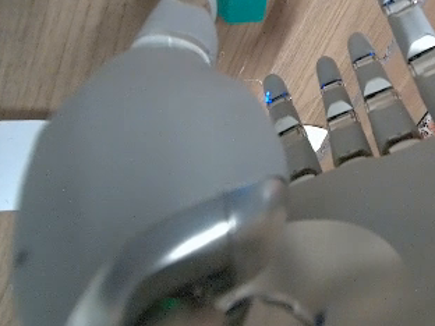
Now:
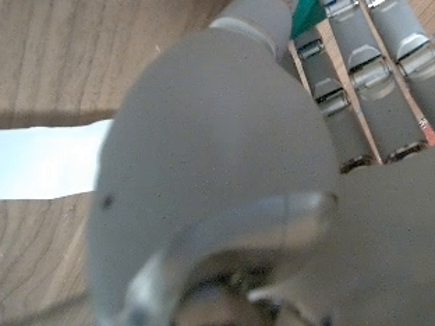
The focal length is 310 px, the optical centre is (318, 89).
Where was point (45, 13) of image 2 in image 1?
[81, 21]
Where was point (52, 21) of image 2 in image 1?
[85, 29]
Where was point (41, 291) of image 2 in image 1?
out of view
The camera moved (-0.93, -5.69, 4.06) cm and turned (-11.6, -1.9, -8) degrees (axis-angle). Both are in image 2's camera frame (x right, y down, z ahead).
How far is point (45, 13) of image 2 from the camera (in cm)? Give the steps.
Same point in image 1: (81, 21)
Lens distortion: small, but non-square pixels can throw off triangulation
Depth ≈ 11.9 cm
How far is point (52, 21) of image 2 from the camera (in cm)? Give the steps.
Same point in image 1: (85, 29)
Lens distortion: small, but non-square pixels can throw off triangulation
Depth ≈ 12.2 cm
